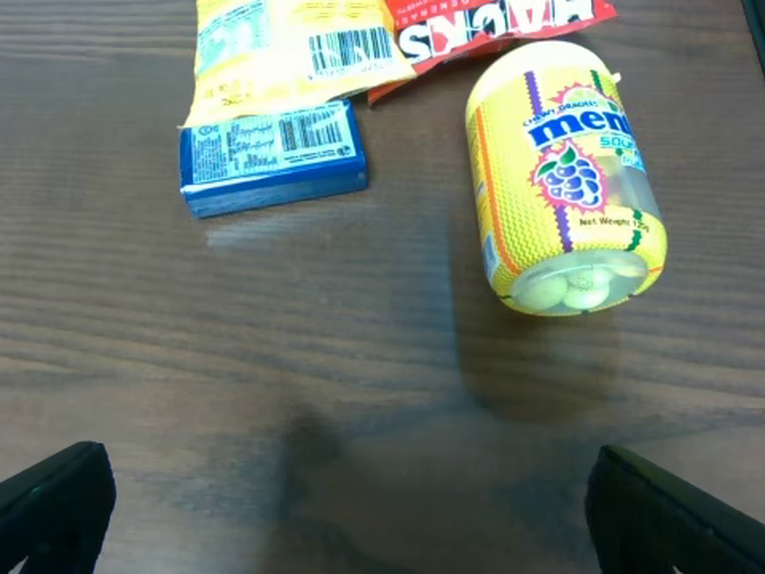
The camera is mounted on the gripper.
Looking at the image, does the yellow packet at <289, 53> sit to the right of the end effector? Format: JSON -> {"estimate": false}
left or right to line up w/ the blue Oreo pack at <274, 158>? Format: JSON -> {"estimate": "left"}
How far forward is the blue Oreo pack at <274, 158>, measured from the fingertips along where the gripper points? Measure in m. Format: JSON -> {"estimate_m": 0.145}
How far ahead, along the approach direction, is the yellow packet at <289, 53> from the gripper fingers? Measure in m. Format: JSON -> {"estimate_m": 0.187}
